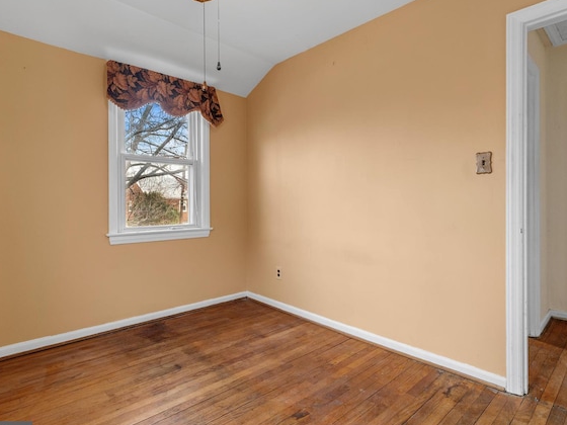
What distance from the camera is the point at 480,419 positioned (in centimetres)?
183

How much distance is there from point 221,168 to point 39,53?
189cm

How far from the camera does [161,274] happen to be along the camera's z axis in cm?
334

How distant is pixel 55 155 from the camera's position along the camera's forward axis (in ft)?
8.74

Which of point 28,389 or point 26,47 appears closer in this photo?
point 28,389

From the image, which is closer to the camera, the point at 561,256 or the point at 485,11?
the point at 485,11

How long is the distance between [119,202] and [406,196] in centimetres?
251

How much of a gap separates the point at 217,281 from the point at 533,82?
3.60m

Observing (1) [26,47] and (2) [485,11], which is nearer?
(2) [485,11]

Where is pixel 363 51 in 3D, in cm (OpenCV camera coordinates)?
(68, -137, 276)

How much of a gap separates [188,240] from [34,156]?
1.55 meters

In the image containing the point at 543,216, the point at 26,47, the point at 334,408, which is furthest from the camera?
the point at 543,216

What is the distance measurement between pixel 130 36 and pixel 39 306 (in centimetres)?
235

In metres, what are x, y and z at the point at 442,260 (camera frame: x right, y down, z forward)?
(1.13, 0.34, 2.37)

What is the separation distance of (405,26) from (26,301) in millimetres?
3625

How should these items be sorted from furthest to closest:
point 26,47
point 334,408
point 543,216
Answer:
point 543,216
point 26,47
point 334,408

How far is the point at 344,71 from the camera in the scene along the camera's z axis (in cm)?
291

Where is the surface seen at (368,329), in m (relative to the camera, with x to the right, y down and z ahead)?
(0.71, 0.99, 2.83)

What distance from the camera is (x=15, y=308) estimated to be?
2523 mm

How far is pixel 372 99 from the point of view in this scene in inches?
107

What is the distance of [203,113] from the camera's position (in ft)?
11.4

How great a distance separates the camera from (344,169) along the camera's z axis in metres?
2.96

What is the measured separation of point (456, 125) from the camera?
7.42ft
